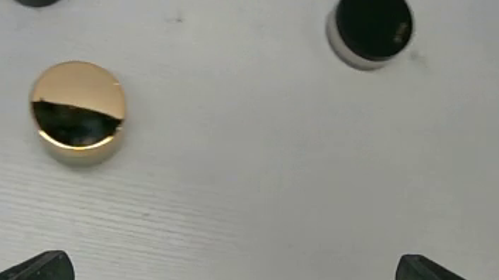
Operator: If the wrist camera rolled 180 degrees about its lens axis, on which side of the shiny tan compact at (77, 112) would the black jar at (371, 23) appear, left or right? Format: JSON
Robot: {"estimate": "left"}
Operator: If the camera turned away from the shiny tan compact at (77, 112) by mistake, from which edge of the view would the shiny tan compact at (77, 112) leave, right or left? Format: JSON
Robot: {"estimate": "left"}
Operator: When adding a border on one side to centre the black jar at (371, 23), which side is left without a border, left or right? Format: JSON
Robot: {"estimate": "left"}
